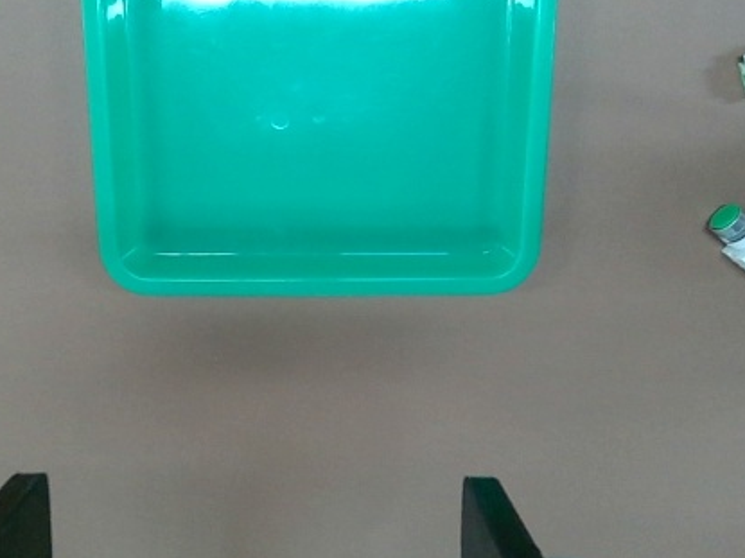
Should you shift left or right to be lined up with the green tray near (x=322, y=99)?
right

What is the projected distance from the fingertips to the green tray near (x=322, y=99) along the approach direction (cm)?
approximately 37.6 centimeters

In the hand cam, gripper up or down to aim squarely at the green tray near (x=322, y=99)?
up

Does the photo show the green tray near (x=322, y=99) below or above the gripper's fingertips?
above

